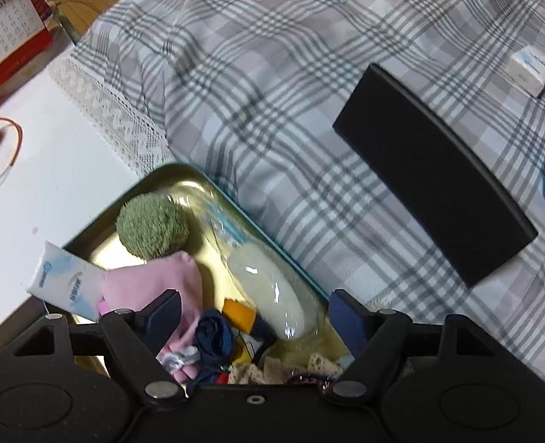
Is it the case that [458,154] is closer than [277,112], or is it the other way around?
[458,154]

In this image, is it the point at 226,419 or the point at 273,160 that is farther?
the point at 273,160

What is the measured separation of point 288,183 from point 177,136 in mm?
122

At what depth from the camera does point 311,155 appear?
23.3 cm

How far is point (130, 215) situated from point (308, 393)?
229 mm

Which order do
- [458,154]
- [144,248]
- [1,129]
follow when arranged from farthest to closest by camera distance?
[1,129] → [144,248] → [458,154]

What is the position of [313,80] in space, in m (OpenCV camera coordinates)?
(0.038, -0.126, 0.265)

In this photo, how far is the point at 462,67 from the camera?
0.27 m

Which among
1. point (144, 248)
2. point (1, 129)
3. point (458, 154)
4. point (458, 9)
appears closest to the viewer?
point (458, 154)

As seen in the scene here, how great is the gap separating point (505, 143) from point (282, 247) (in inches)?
8.86

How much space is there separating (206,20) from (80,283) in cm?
30.5

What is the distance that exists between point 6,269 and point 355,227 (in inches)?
16.01

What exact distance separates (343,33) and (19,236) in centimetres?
45.4

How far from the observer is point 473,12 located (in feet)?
0.98

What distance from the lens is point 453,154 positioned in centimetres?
17.3

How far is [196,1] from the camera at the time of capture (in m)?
0.31

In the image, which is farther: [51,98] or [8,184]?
[51,98]

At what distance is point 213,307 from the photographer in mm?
264

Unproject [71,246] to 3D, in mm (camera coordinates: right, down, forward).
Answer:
(-189, 23, 258)

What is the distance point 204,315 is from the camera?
21.5 cm

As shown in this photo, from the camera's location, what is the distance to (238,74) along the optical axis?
10.44 inches

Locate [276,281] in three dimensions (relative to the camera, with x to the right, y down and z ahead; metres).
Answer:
(0.003, 0.042, 0.222)

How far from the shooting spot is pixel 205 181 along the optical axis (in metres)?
0.28
